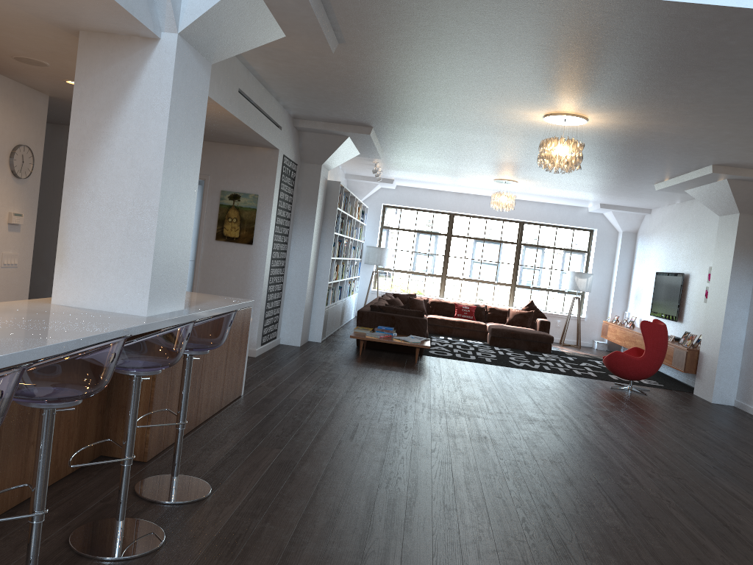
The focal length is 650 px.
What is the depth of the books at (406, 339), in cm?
911.7
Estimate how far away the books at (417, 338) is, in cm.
944.8
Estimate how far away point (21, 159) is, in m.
5.810
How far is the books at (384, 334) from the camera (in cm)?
955.2
